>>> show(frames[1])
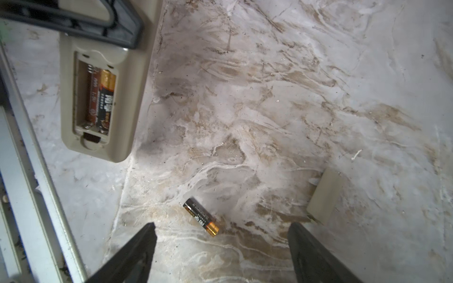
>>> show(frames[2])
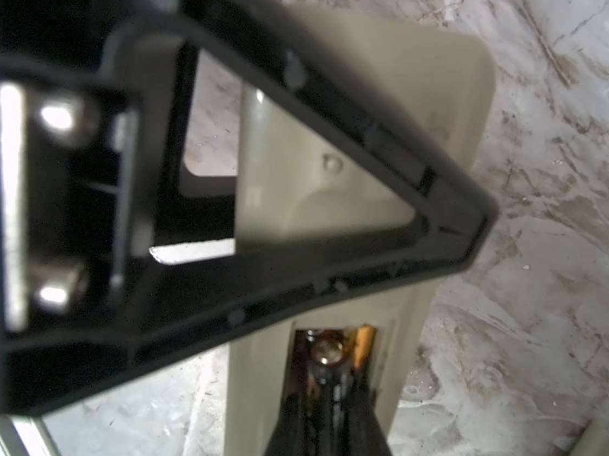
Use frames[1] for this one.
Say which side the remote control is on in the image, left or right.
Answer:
Left
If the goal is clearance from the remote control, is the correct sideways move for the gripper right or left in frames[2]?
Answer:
Left
